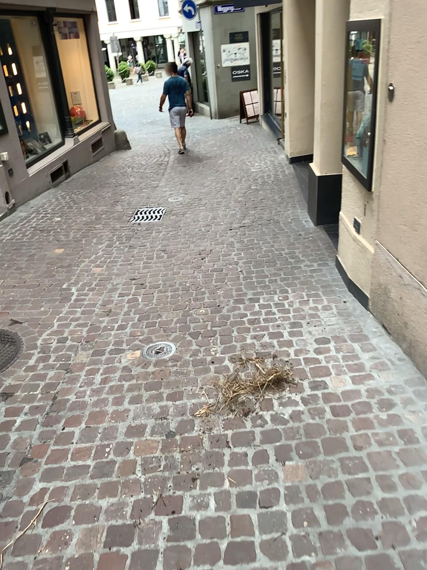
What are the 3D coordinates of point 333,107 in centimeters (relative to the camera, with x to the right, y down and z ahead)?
(107, -151, 418)

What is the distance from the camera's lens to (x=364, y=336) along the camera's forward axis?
277 cm

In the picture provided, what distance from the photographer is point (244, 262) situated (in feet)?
13.3

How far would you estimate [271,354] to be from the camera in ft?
8.93

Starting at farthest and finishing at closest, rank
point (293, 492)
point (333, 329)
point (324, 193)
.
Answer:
point (324, 193) > point (333, 329) > point (293, 492)

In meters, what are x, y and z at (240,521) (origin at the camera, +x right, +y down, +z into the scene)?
(0.10, 0.88, 1.73)

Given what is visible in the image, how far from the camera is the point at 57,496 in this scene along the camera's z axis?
1937mm

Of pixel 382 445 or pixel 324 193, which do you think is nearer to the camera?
pixel 382 445

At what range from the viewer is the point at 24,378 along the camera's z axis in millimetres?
2750

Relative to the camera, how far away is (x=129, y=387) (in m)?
2.57

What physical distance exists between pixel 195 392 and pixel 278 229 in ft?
8.49

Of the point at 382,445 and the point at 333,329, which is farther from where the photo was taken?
the point at 333,329

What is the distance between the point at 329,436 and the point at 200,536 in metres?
0.70

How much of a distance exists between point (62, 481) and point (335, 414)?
124 cm

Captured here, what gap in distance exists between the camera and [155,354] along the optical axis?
9.37 ft

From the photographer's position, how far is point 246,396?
2385mm

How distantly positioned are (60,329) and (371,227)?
7.01ft

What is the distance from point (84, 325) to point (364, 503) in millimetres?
2177

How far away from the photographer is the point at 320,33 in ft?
13.3

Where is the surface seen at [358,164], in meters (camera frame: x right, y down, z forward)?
(0.95, -0.75, 3.11)

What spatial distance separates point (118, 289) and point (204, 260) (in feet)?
2.71

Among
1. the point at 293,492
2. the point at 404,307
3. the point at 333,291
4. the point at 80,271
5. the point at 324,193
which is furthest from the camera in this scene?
the point at 324,193

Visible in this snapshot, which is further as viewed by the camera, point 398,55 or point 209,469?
point 398,55
